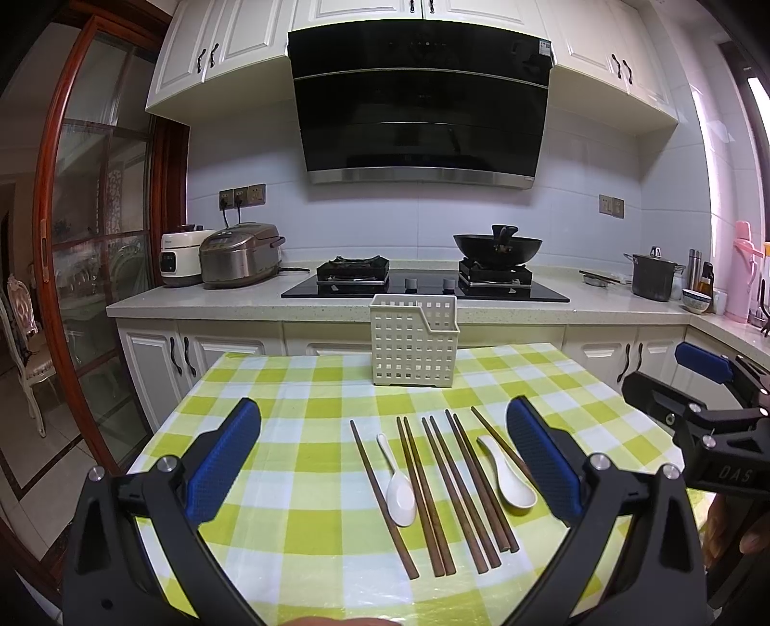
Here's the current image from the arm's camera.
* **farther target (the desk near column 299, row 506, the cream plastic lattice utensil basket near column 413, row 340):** The cream plastic lattice utensil basket
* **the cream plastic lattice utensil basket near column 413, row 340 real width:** 14.4 centimeters
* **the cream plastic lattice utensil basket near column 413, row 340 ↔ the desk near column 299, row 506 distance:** 31.1 centimeters
